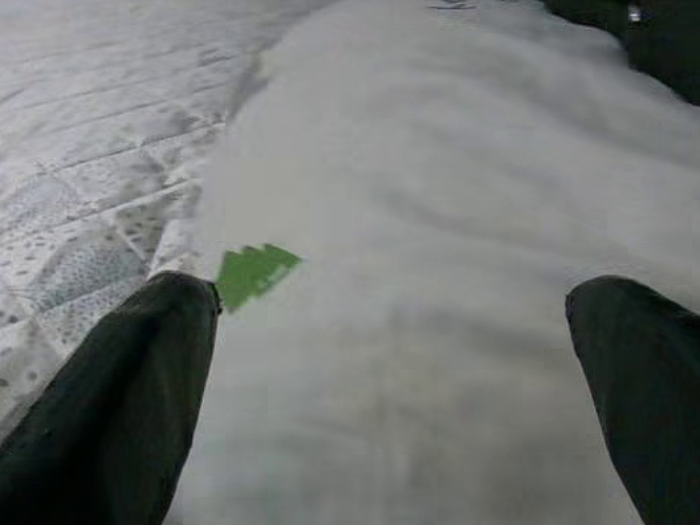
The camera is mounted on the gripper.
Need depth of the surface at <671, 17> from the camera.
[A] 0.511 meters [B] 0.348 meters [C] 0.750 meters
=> [B] 0.348 meters
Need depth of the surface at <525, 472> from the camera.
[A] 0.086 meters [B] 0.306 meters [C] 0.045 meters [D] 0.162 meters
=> [D] 0.162 meters
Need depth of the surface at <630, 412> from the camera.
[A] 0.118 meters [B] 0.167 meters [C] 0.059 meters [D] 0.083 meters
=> [D] 0.083 meters
